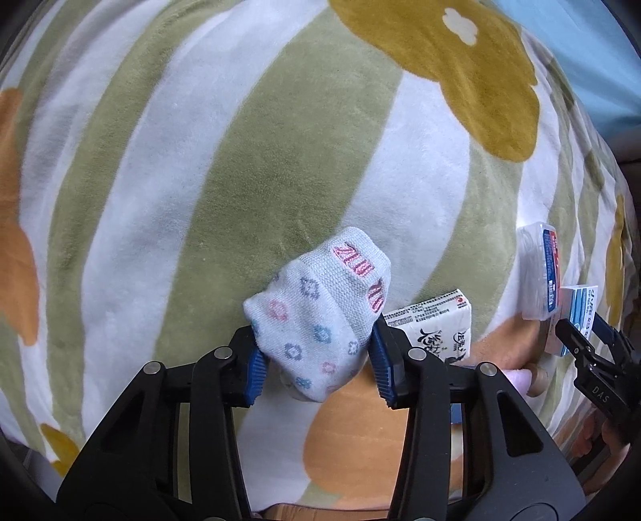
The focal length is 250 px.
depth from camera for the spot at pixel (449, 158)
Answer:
14.1 centimeters
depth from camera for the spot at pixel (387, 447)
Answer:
14.8 centimeters
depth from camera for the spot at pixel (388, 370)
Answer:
7.1 centimeters
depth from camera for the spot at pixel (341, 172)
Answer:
12.8 centimeters
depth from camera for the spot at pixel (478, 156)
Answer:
14.7 centimeters
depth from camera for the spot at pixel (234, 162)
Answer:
11.8 centimeters
